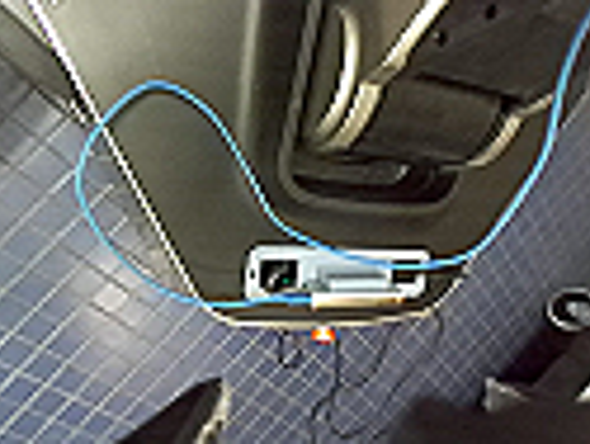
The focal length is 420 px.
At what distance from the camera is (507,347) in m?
1.247

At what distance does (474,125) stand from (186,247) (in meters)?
0.259

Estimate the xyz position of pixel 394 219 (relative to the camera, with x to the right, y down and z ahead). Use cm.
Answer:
(10.4, -0.2, 44.8)

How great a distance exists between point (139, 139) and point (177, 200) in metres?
0.056

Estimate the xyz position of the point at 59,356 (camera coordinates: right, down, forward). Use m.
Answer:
(-0.389, 0.222, 0.678)

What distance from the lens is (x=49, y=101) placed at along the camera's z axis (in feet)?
1.847

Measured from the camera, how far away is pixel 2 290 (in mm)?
610

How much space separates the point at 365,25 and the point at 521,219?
953 mm

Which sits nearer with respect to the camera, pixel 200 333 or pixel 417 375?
pixel 200 333

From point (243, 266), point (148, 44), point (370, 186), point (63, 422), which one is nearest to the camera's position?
point (148, 44)

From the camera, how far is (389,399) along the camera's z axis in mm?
1095

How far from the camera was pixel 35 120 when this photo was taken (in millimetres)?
562

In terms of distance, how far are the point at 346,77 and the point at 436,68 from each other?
6.0 centimetres

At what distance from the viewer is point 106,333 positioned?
70.2 centimetres

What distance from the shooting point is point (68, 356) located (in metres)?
0.684

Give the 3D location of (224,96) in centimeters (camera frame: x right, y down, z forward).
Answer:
(-5.8, -10.2, 34.6)

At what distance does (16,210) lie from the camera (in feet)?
1.923

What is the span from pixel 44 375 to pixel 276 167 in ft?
1.922

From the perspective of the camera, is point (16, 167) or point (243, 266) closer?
point (243, 266)

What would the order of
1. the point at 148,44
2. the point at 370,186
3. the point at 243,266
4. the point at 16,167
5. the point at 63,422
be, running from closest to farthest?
the point at 148,44 → the point at 243,266 → the point at 370,186 → the point at 16,167 → the point at 63,422

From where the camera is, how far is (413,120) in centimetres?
32.5

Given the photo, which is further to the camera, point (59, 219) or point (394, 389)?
point (394, 389)

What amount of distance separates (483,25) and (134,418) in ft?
2.701
